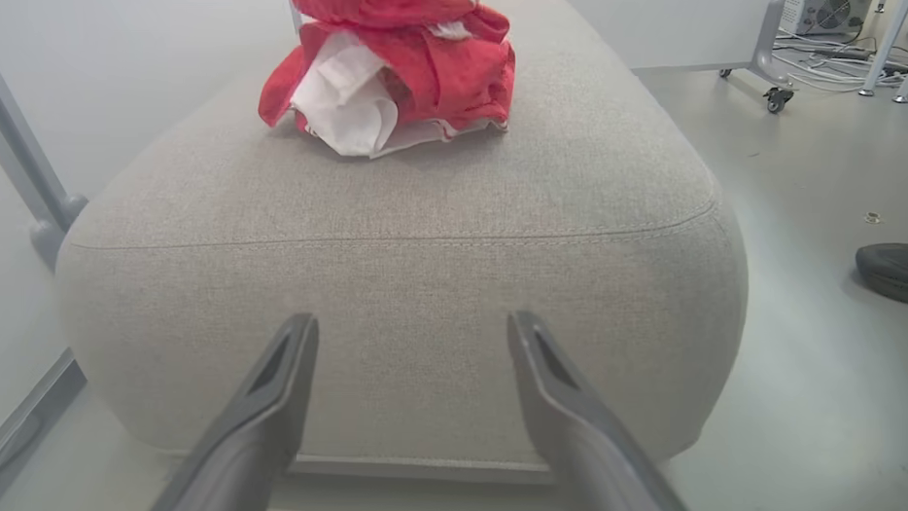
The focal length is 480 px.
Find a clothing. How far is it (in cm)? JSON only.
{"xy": [393, 48], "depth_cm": 30.5}
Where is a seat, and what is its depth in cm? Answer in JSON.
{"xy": [401, 242], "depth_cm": 32.0}
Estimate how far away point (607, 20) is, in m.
1.263
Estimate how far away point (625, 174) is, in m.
0.327
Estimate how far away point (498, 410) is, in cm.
36.7
